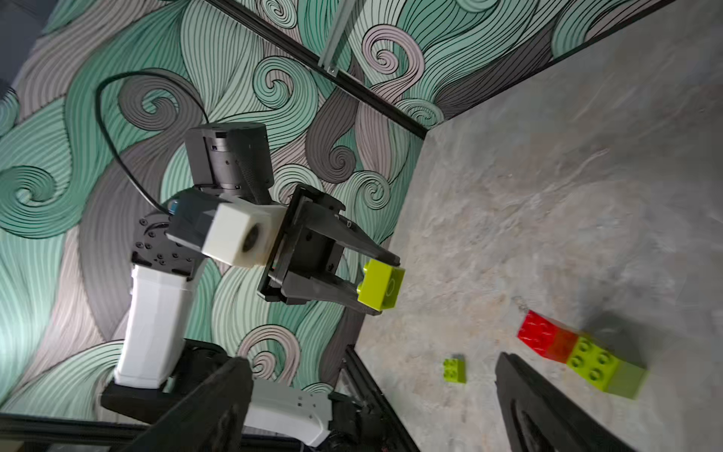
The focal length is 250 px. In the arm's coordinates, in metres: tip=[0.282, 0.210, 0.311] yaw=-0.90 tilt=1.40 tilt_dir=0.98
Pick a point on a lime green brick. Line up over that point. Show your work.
Lime green brick: at (377, 290)
Going straight down, the gripper lands at: (699, 430)
Error right in the image: about -0.062 m
Error up in the image: about 0.072 m
Image right, in the arm's axes = (cos(yaw), sin(yaw)) = (cos(-0.90), sin(-0.90)) = (0.622, -0.783)
Image up, in the arm's axes = (-sin(yaw), cos(yaw)) = (0.783, 0.622)
Move = error right * image right + error up * image up = -0.062 * (0.622, -0.783) + 0.072 * (0.783, 0.622) = (0.018, 0.093) m
Goal = tip + move = (0.282, 0.210) + (0.018, 0.093) = (0.300, 0.303) m
Length of the move = sqrt(0.018^2 + 0.093^2) = 0.095 m
Lined up before the move (within 0.02 m)? 0.095 >= 0.02, so no
